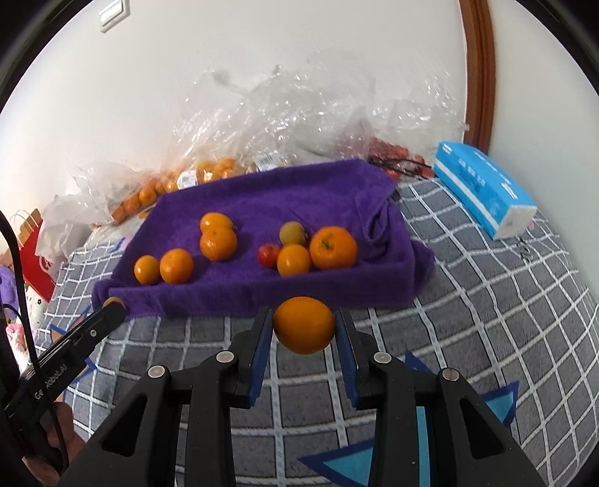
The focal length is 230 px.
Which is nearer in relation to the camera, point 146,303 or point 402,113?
point 146,303

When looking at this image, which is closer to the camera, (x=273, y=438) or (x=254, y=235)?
(x=273, y=438)

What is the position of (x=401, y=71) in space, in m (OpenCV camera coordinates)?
(0.203, -0.380, 0.335)

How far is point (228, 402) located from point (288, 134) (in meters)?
0.340

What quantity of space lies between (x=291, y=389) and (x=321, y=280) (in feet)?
0.281

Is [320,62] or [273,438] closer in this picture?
[273,438]

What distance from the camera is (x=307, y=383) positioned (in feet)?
0.489

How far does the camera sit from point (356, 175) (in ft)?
0.991

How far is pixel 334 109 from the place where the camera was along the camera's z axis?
273mm

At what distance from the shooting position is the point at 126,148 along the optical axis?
0.394m

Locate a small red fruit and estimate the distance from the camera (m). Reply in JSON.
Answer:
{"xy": [268, 256], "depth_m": 0.218}

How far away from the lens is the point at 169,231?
300 millimetres

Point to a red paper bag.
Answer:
[34,259]

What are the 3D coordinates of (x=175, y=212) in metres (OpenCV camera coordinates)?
(-0.201, -0.067, 0.319)

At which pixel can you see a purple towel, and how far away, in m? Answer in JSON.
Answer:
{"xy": [270, 198], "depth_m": 0.324}

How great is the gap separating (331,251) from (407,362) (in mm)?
108

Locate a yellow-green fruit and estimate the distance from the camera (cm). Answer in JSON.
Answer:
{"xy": [291, 232], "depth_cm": 23.2}

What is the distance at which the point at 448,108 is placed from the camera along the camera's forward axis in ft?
0.966

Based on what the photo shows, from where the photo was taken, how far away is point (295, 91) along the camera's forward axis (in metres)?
0.266

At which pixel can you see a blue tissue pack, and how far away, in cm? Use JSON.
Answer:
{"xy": [483, 187], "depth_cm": 20.6}

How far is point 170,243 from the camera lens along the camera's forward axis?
0.285 metres

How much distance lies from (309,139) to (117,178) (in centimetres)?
36.2
